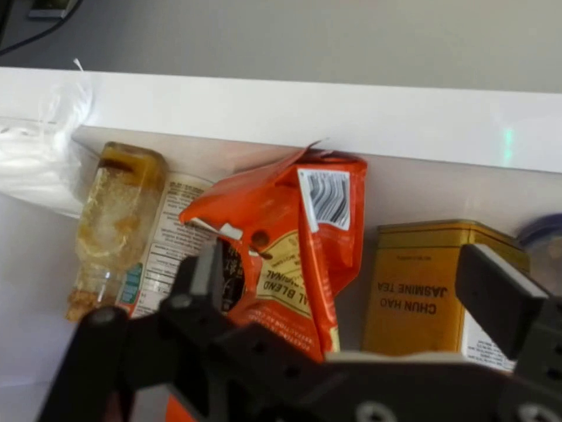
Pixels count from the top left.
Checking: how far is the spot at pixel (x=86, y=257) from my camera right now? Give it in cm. 26.5 cm from the camera.
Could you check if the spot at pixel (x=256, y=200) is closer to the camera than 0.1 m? no
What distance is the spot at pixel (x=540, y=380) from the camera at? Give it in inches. Around 3.4 in.
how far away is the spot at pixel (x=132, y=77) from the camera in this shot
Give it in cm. Depth: 26.6 cm.
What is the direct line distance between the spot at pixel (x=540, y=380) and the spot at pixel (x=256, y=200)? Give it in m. 0.156 m or so.
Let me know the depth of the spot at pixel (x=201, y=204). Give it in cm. Roughly 24.0 cm from the viewpoint.
